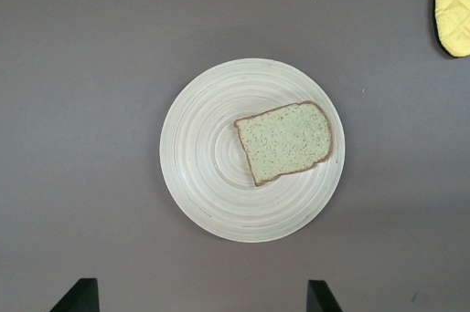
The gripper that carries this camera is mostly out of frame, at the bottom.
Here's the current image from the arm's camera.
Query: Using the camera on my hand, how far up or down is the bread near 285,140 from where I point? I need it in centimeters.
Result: Just 6.8 cm up.
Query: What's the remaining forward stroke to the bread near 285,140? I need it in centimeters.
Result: Approx. 42.2 cm.
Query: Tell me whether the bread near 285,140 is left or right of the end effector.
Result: Right, I think.
